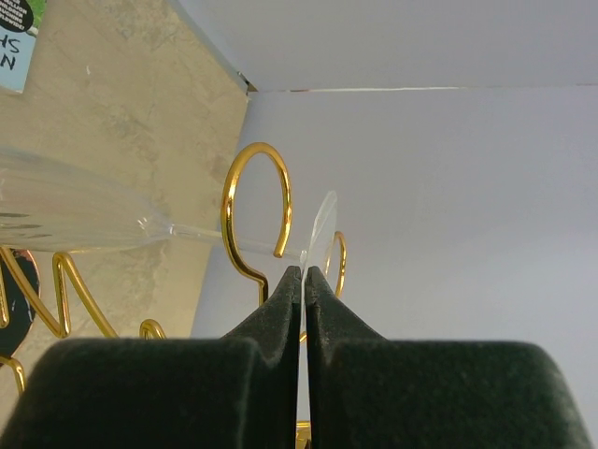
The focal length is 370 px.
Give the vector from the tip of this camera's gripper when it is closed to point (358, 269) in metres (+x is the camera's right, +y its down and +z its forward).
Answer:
(0.083, 0.047, 0.420)

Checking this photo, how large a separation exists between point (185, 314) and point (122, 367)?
582 mm

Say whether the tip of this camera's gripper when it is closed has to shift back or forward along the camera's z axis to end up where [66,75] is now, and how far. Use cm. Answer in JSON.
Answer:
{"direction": "forward", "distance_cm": 20.6}

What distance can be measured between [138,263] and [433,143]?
18.31 inches

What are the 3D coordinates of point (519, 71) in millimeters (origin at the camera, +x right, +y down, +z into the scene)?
(308, -226, 520)

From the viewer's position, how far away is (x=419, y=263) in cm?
54.2

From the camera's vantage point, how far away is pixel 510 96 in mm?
551

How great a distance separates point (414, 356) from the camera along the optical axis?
3.3 cm

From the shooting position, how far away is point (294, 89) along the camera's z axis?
676 mm

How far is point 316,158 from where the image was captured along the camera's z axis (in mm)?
637

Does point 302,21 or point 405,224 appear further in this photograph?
point 405,224

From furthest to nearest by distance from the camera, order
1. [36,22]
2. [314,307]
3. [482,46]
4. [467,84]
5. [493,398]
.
1. [467,84]
2. [482,46]
3. [36,22]
4. [314,307]
5. [493,398]

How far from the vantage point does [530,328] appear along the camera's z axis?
0.475 metres

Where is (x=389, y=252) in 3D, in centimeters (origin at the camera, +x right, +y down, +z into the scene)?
(12.8, 3.4, 56.0)

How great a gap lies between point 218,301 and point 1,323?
338 mm

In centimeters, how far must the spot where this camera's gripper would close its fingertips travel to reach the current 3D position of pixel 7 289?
30.5

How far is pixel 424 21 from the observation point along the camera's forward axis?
0.462 metres

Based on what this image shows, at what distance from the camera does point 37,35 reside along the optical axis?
32.8cm

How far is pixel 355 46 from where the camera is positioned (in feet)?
1.744

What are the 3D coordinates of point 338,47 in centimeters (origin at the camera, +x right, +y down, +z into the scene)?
(4.9, -27.0, 54.1)

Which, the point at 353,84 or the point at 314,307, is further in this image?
the point at 353,84

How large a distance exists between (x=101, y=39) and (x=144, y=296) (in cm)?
30.9

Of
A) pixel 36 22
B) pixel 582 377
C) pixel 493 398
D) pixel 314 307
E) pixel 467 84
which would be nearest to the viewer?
pixel 493 398

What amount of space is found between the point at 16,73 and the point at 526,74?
0.606 meters

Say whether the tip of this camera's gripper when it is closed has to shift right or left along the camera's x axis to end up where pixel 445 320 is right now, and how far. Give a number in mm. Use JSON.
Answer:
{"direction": "right", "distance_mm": 198}

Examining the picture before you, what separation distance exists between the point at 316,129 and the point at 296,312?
58.8 cm

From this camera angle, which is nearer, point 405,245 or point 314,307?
point 314,307
